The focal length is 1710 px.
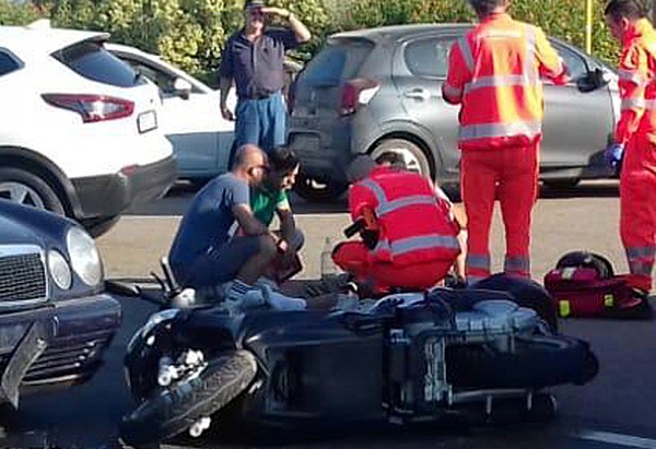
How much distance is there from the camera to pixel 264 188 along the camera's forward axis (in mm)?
9502

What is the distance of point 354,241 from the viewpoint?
9713 mm

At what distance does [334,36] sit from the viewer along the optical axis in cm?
1523

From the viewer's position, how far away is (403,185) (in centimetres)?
894

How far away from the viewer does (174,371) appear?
6.61 meters

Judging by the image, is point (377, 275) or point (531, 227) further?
point (531, 227)

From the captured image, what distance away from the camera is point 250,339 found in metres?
6.57

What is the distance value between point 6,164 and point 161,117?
3.93m

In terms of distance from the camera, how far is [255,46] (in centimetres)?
1278

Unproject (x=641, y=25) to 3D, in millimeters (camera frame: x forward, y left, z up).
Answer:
(9396, -1725, 1096)

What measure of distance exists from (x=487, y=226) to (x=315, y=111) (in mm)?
5146

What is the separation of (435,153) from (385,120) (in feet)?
1.75

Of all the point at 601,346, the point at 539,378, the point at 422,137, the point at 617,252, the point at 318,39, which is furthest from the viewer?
the point at 318,39

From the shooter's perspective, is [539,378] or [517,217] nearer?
[539,378]

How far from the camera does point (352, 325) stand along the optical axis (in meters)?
6.71

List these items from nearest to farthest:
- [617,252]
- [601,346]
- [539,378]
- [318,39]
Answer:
[539,378] < [601,346] < [617,252] < [318,39]

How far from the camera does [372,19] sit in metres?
24.0

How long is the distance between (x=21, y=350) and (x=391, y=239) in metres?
2.90

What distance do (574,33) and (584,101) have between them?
7549 mm

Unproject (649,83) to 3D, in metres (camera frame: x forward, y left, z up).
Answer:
(9.36, -1.77, 0.77)

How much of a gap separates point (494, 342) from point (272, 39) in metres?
6.49

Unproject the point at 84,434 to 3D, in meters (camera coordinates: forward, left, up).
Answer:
(7.03, 0.99, -0.86)

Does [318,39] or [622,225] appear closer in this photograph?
[622,225]
